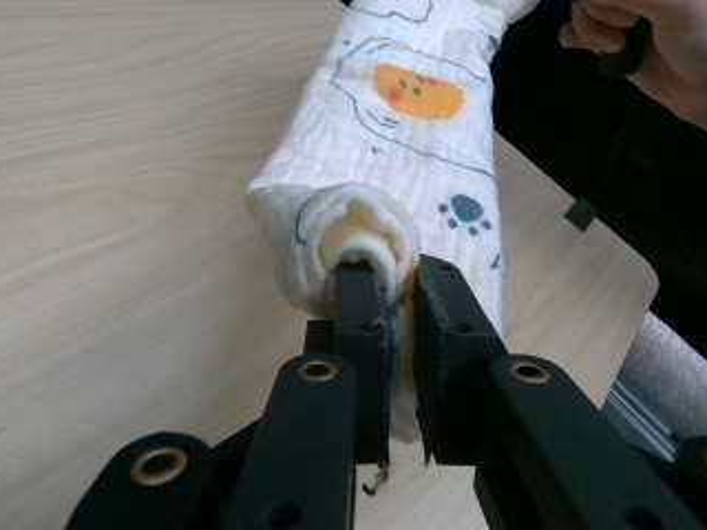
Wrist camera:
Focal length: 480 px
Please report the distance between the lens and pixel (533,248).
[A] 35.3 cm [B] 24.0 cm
[A]
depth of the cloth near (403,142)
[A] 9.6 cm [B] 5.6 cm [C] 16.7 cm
[C]
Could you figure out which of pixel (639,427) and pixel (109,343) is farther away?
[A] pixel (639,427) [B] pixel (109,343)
[A]
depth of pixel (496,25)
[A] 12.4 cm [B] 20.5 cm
[B]
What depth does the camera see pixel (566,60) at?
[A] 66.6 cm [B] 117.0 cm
[B]
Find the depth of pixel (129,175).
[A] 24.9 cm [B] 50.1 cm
[A]
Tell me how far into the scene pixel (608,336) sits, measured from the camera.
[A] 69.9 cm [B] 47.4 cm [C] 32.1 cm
[C]
